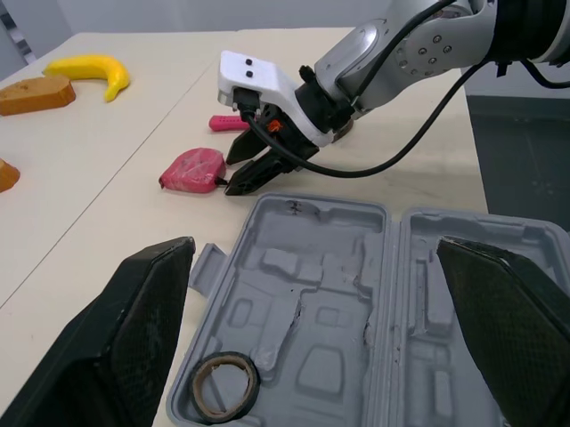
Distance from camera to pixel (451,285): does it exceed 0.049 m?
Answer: Yes
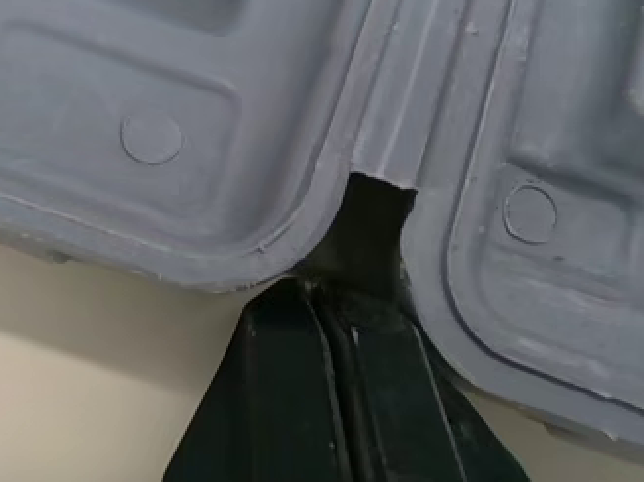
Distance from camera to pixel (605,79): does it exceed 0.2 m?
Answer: No
